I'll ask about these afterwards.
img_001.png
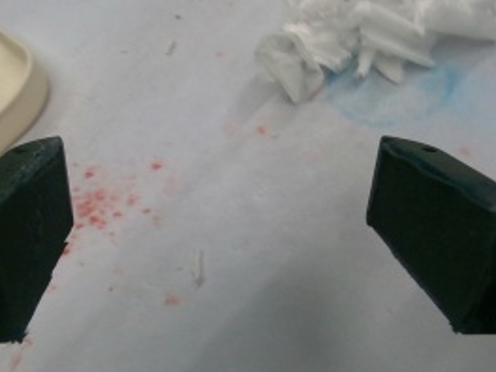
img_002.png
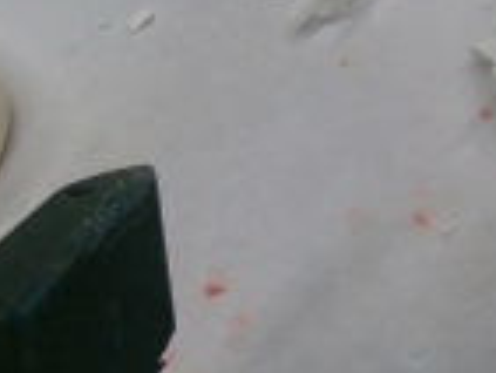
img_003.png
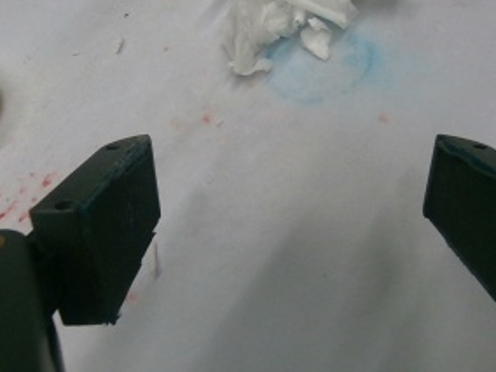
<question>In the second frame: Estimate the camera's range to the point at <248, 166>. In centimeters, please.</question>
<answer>18.1 centimetres.</answer>
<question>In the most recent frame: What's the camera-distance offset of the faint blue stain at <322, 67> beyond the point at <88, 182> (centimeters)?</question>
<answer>6.8 centimetres.</answer>
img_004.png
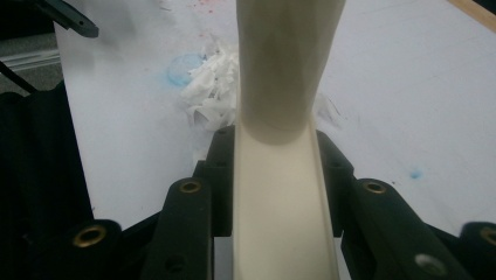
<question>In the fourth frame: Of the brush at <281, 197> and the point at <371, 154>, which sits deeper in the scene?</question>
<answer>The point at <371, 154>.</answer>
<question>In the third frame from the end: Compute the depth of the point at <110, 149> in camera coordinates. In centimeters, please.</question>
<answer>20.5 centimetres.</answer>
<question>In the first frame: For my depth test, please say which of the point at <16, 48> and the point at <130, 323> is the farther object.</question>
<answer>The point at <16, 48>.</answer>
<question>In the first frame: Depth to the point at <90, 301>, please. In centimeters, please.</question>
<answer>14.3 centimetres.</answer>
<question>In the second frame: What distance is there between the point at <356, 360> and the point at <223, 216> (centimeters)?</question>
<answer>5.1 centimetres.</answer>
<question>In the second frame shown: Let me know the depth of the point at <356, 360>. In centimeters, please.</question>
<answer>13.8 centimetres.</answer>
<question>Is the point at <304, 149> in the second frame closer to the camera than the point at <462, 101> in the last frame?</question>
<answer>Yes.</answer>
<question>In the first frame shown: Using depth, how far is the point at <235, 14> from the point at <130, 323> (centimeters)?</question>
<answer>15.7 centimetres.</answer>
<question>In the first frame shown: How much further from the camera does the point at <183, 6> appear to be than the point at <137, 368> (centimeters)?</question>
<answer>9.5 centimetres.</answer>
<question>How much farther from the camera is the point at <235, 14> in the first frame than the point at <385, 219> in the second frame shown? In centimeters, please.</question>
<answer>5.4 centimetres.</answer>
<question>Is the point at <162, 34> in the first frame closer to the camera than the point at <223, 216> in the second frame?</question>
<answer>No.</answer>
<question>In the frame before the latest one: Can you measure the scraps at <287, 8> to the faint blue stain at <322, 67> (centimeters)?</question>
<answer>3.2 centimetres.</answer>
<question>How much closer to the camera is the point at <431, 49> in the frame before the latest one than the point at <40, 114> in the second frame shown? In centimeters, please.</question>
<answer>8.7 centimetres.</answer>
